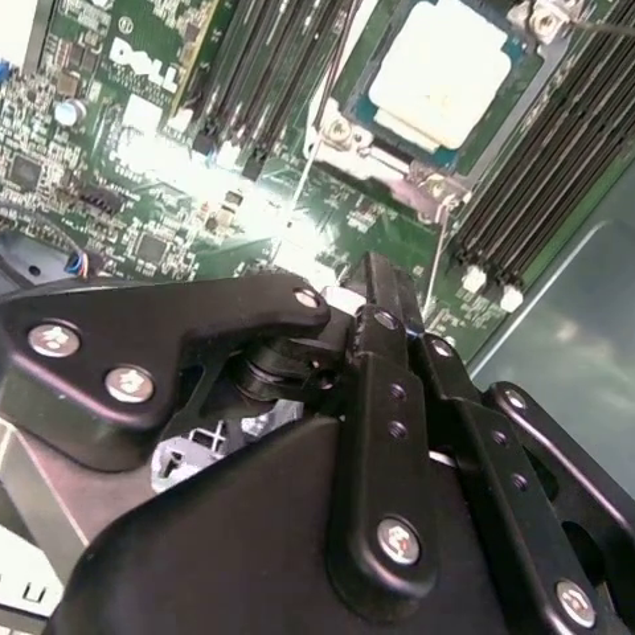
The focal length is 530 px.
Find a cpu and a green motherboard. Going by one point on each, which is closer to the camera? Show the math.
Cpu: pixel (441, 82), depth ≈ 19.7 cm
Green motherboard: pixel (146, 199), depth ≈ 22.6 cm
Depths: 19.7 < 22.6
Answer: cpu
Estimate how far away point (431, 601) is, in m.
0.07
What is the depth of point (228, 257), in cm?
24.0
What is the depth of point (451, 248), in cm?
23.9
